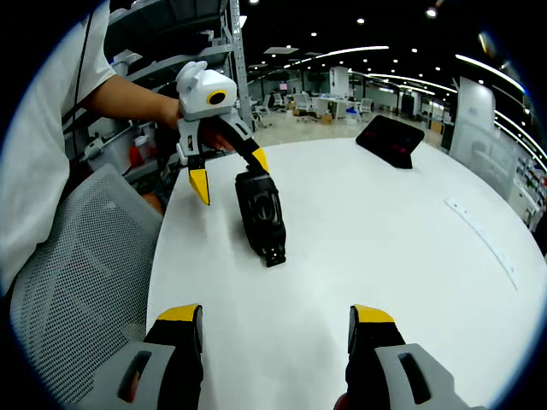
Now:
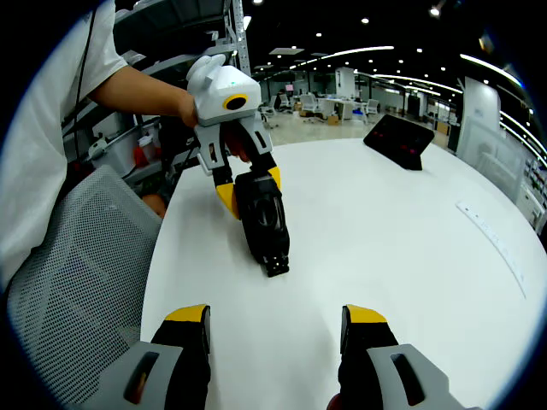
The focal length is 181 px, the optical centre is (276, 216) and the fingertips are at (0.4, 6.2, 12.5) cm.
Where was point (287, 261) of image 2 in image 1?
[283, 252]
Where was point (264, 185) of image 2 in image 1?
[263, 183]
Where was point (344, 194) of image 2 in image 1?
[337, 191]
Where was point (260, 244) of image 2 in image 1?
[259, 237]
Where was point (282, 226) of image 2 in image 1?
[279, 220]
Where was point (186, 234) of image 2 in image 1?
[188, 230]
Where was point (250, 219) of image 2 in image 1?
[250, 213]
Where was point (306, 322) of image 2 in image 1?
[303, 317]
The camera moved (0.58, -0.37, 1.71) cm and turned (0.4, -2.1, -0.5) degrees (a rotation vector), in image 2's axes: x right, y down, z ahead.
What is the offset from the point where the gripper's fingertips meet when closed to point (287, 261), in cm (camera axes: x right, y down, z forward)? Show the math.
Same point in image 1: (283, 252)
Lens distortion: small
Without the rotation = (283, 252) rotated by (-0.4, 2.1, 0.5) degrees = (289, 253)
Disparity in y = 253 - 261 = -8 px, too small to triangulate
Depth by eye ≈ 19.1 cm
Right of the camera = (x - centre x) * depth / focal length = (287 - 276) * 19.1 / 181 = 1.2 cm
Down from the camera = (y - centre y) * depth / focal length = (261 - 216) * 19.1 / 181 = 4.7 cm
Offset = (right, down, depth) - fingertips = (1.2, 4.7, 19.1) - (0.4, 6.2, 12.5) = (0.8, -1.5, 6.6) cm
Between the fingers? no
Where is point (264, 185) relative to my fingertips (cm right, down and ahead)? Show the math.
Same point in image 1: (263, 183)
Lens distortion: small
Without the rotation = (263, 183) rotated by (-0.4, 2.1, 0.5) degrees = (270, 184)
Disparity in x = 270 - 264 = 6 px, too small to triangulate
Depth by eye ≈ 18.3 cm
Right of the camera = (x - centre x) * depth / focal length = (264 - 276) * 18.3 / 181 = -1.2 cm
Down from the camera = (y - centre y) * depth / focal length = (185 - 216) * 18.3 / 181 = -3.1 cm
Offset = (right, down, depth) - fingertips = (-1.2, -3.1, 18.3) - (0.4, 6.2, 12.5) = (-1.6, -9.3, 5.8) cm
Between the fingers? no
